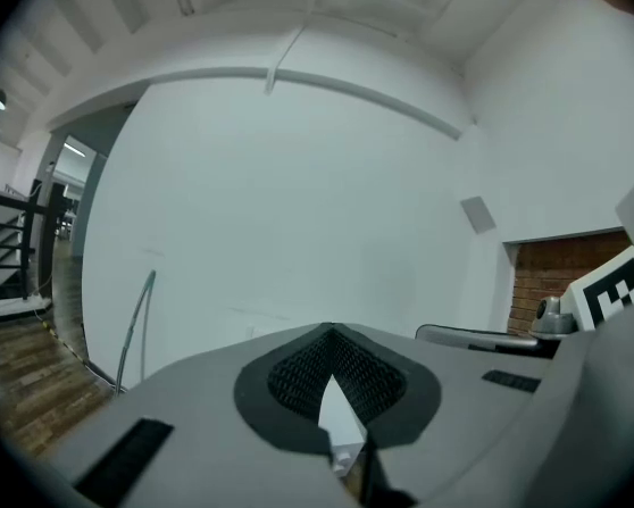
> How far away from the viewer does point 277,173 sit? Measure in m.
The camera is 0.682 m from point 277,173.
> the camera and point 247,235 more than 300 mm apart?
Yes
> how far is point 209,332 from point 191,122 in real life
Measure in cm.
Around 103.6 cm.
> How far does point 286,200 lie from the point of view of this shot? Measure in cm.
It's 68.5 cm away.
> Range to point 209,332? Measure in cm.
65.1 cm or so.
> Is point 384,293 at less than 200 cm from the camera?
Yes
